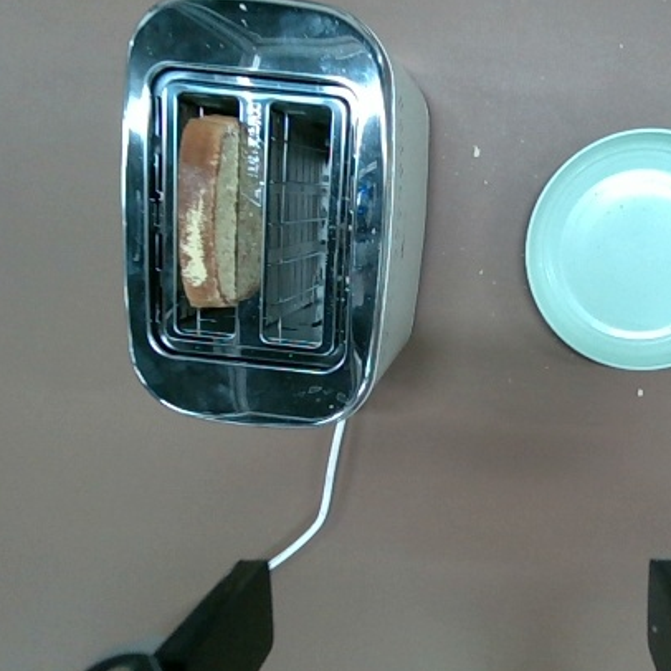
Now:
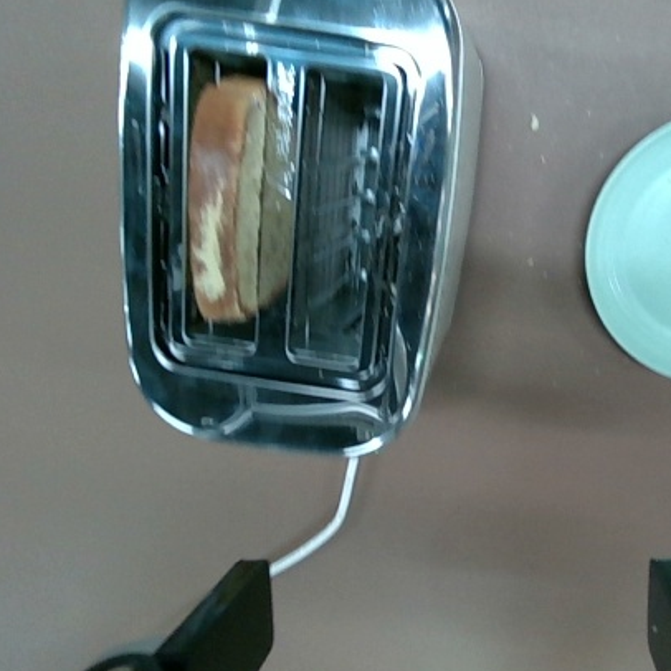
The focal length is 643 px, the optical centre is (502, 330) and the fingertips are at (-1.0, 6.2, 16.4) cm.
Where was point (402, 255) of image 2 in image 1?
[352, 250]
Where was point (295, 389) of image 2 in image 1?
[268, 366]
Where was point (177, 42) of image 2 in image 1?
[168, 89]
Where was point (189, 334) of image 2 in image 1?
[180, 328]
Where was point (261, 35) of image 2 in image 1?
[234, 81]
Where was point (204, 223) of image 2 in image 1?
[189, 224]
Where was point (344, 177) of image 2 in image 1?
[311, 201]
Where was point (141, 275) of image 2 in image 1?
[139, 277]
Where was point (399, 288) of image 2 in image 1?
[351, 277]
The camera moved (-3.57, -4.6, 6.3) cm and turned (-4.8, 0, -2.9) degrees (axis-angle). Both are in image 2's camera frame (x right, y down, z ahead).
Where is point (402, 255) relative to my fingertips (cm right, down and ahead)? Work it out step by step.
Match in image 1: (352, 250)
Lens distortion: small
Without the rotation = (352, 250) rotated by (4.8, 0, 2.9) degrees = (355, 187)
Shift in y = 187 - 255 = -68 px
Pixels from centre = 187 - 330 = -143 px
Depth = (focal length * move down - pixels from centre * move ahead) / shift = (643 * (-4.6) - (-143) * 6.3) / (-68) = (-2957.8 - (-900.9)) / (-68) = -2056.9 / (-68) = 30.2 cm
Right of the camera = (x - centre x) * depth / focal length = (402 - 502) * 30.2 / 643 = -4.7 cm
Down from the camera = (y - centre y) * depth / focal length = (255 - 330) * 30.2 / 643 = -3.5 cm
From the fingertips = (right, down, depth) - fingertips = (-4.7, -3.5, 30.2) - (-1.0, 6.2, 16.4) = (-3.7, -9.7, 13.8) cm
Would the fingertips close on that exact spot? no
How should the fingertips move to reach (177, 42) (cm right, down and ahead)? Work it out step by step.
Match in image 1: (168, 89)
Lens distortion: small
Without the rotation = (168, 89) rotated by (4.8, 0, 2.9) degrees = (170, 8)
Shift in y = 8 - 42 = -34 px
Pixels from centre = 8 - 330 = -322 px
Depth = (focal length * move down - pixels from centre * move ahead) / shift = (643 * (-4.6) - (-322) * 6.3) / (-34) = (-2957.8 - (-2028.6)) / (-34) = -929.2 / (-34) = 27.3 cm
Right of the camera: about -13.9 cm
Down from the camera: about -12.5 cm
From the fingertips = (right, down, depth) - fingertips = (-13.9, -12.5, 27.3) - (-1.0, 6.2, 16.4) = (-12.9, -18.7, 10.9) cm
Would the fingertips close on that exact spot? no
